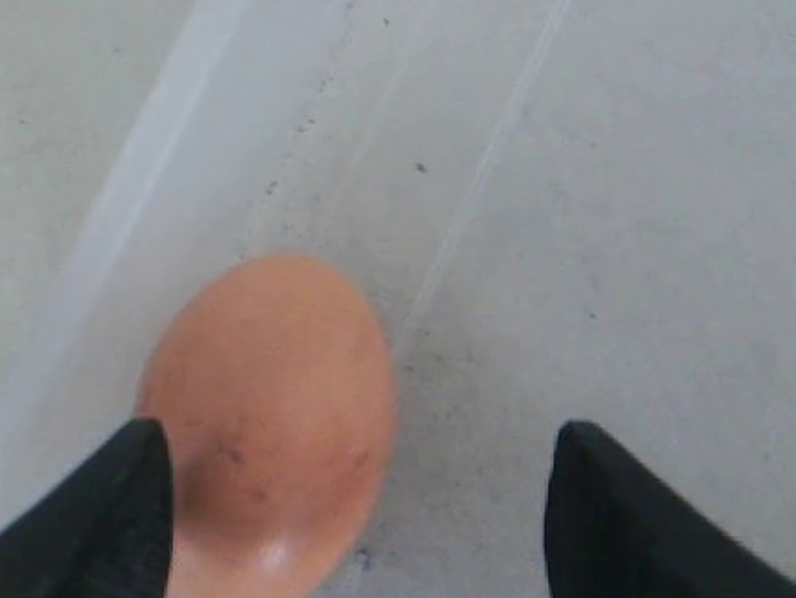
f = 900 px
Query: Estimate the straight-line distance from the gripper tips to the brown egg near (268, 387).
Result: approximately 2.4 centimetres
